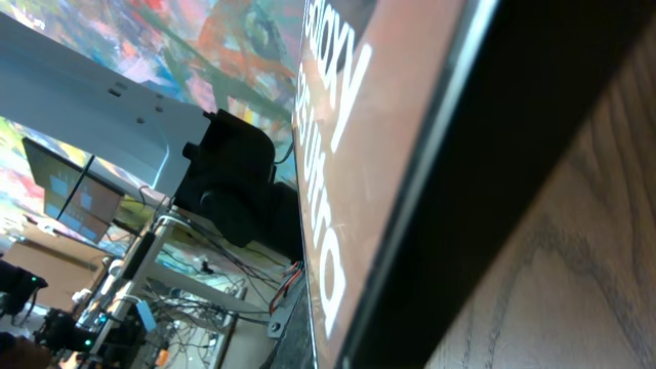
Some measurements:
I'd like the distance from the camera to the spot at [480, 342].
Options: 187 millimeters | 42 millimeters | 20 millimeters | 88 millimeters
187 millimeters
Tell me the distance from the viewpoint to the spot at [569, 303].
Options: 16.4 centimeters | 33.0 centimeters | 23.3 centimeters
16.4 centimeters
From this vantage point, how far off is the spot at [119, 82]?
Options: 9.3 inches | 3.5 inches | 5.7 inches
9.3 inches
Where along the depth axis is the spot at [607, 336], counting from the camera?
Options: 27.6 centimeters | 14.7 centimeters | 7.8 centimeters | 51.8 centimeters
14.7 centimeters
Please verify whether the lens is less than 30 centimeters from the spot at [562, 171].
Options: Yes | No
Yes
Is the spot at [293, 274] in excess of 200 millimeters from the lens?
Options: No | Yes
Yes
